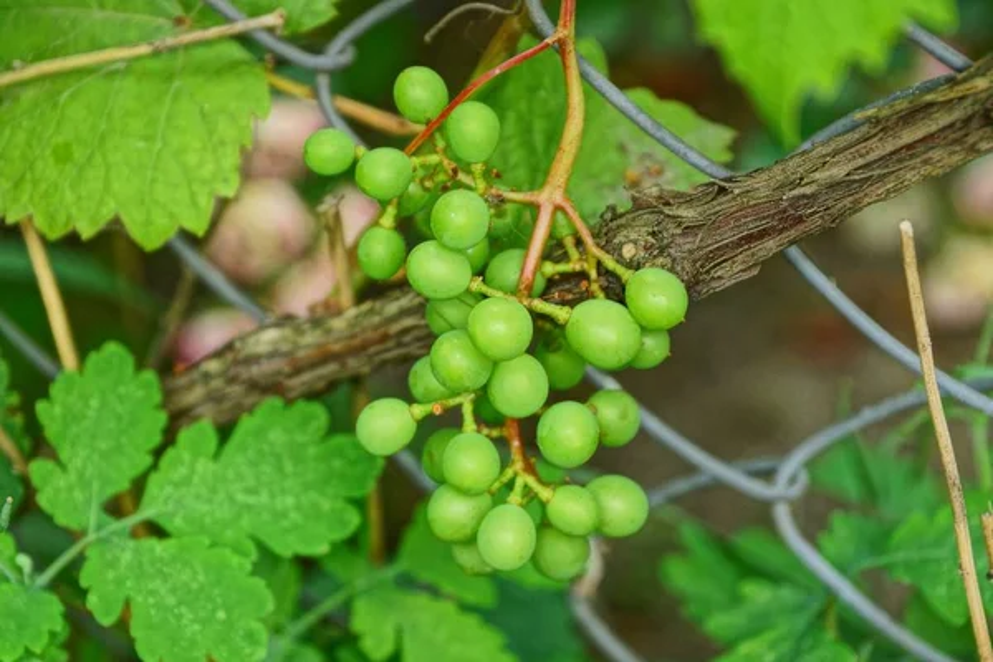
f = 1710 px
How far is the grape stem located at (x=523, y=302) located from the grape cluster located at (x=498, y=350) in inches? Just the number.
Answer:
0.5
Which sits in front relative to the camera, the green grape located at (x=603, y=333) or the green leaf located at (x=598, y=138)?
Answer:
green grape
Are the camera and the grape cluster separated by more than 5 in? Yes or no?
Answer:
Yes.
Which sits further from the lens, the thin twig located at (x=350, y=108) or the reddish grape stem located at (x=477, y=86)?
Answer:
thin twig
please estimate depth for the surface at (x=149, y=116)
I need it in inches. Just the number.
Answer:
13.9
